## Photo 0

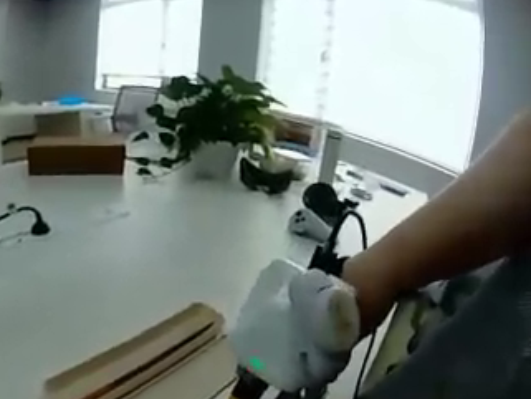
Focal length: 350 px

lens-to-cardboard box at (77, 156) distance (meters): 0.92
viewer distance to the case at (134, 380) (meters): 0.31
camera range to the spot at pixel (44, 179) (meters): 0.85
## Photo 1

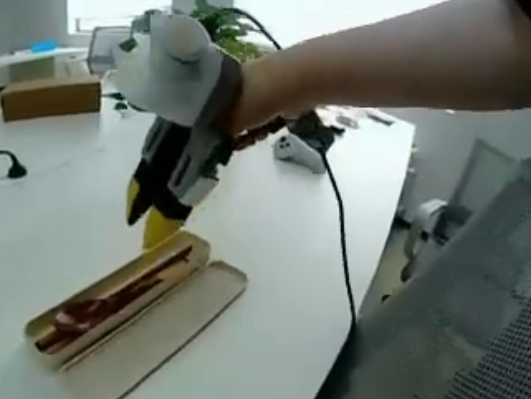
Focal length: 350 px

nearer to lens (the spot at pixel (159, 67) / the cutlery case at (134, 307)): spot at pixel (159, 67)
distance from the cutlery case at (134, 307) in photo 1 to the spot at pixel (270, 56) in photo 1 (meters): 0.27
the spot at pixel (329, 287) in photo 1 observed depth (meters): 0.44
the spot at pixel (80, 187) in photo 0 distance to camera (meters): 0.84
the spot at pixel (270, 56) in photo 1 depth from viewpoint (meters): 0.26
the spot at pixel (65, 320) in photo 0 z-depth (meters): 0.37
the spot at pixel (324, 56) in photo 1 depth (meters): 0.25
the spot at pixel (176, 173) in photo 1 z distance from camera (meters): 0.28
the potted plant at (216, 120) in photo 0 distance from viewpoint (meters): 1.06
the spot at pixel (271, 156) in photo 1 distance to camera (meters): 0.81
